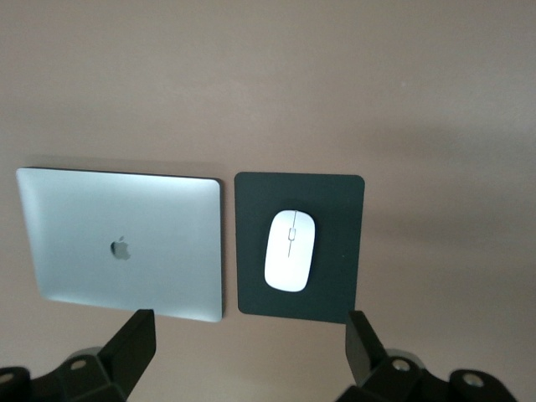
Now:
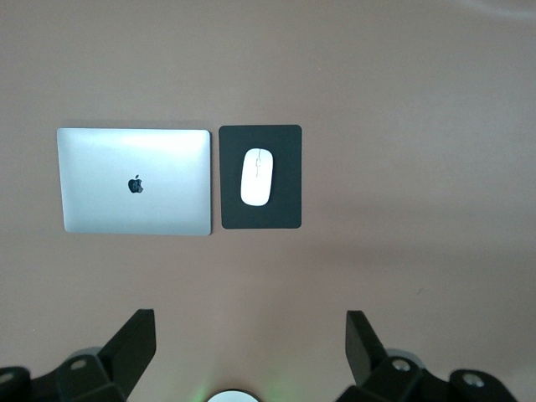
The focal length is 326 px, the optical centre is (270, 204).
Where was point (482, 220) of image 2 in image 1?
out of view
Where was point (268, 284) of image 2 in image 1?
[300, 390]
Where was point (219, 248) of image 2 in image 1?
[234, 338]
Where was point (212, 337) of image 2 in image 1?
out of view
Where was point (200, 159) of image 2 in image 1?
[207, 221]
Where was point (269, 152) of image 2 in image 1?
[310, 218]
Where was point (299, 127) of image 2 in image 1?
[360, 179]
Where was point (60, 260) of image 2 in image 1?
[37, 329]
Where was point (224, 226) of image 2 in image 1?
[241, 310]
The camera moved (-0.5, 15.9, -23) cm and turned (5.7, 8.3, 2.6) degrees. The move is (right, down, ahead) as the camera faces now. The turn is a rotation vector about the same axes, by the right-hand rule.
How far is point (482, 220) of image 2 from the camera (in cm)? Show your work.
Match in image 1: out of view, so can't triangulate
Depth by eye: about 66.9 cm
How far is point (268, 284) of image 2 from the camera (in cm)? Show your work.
Match in image 1: (300, 390)
Lens distortion: small
With the camera's turn undone = (300, 390) rotated by (-5.7, -8.3, -2.6) degrees = (263, 434)
Parallax in y = 434 - 284 = 150 px
Pixels from centre = 434 - 204 = 230 px
Depth = (focal length * move down - pixels from centre * move ahead) / parallax = (326 * 15.9 - 230 * (-23)) / 150 = (5183.4 - (-5290)) / 150 = 10473.4 / 150 = 69.8 cm
